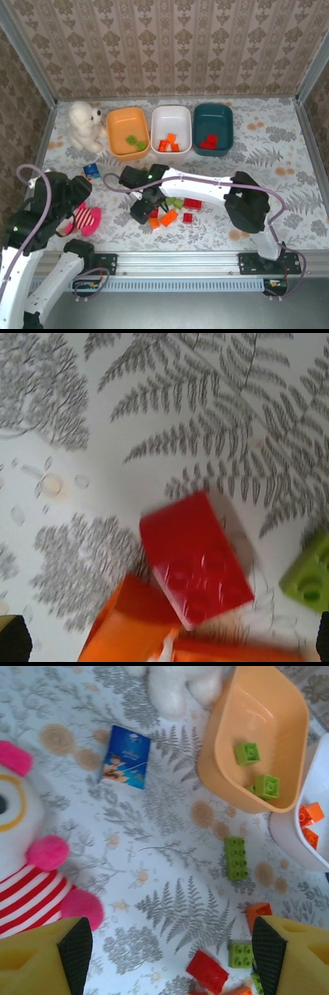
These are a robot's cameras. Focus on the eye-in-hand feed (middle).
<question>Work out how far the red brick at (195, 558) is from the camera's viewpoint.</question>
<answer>13.4 centimeters</answer>
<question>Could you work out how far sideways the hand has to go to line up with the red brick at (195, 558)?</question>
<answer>right 0.9 centimeters</answer>
